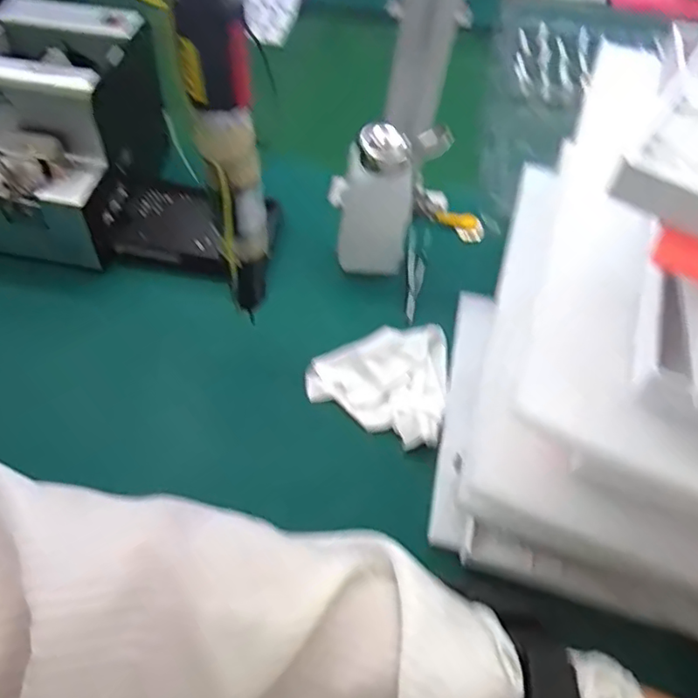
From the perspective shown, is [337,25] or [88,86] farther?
[337,25]

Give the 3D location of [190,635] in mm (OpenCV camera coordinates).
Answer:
(-56, 101, 211)

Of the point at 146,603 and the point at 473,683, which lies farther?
the point at 473,683

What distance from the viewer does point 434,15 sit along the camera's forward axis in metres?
0.47

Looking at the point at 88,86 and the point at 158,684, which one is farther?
the point at 88,86

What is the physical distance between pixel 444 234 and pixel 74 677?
0.49 metres

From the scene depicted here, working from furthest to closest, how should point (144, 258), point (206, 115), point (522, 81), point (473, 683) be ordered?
point (522, 81) > point (144, 258) > point (206, 115) > point (473, 683)

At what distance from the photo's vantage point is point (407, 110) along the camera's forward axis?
504mm

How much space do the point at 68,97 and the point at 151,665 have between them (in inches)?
16.63

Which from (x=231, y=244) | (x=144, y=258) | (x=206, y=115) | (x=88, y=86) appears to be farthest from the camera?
(x=144, y=258)

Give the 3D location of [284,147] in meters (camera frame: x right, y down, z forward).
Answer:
(-0.096, -0.296, 0.896)

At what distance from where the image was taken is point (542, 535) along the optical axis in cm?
34.5

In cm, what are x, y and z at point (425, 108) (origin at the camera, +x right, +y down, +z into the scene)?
(6.1, -19.8, 51.4)

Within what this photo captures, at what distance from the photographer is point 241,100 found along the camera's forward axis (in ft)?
1.02

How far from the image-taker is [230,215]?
36.7 centimetres

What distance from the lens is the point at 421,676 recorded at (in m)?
0.24

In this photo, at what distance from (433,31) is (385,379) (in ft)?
0.88

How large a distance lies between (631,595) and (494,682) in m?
0.18

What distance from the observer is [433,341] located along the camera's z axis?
1.660 ft

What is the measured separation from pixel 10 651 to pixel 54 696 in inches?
0.90

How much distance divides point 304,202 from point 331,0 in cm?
29.8

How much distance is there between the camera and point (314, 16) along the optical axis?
902 mm

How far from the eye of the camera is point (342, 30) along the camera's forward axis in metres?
0.95
